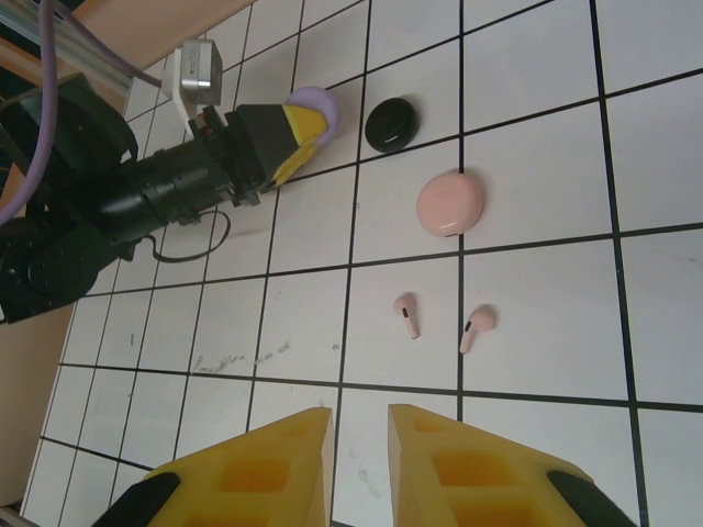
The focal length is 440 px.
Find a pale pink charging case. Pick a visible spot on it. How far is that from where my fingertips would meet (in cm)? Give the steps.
Where the fingertips would meet: at (360, 428), depth ≈ 9.3 cm
Pale pink charging case: at (450, 202), depth ≈ 31.5 cm
Forward = object depth - fingertip depth = 31.5 - 9.3 = 22.2 cm
Right of the fingertips ≈ 7.0 cm
Down from the fingertips ≈ -8.2 cm
Total distance = √(forward² + right² + down²) = √(22.2² + 7.0² + (-8.2)²) = 24.7 cm
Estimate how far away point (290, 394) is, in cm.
37.6
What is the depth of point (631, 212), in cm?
26.5
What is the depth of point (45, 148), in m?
0.26
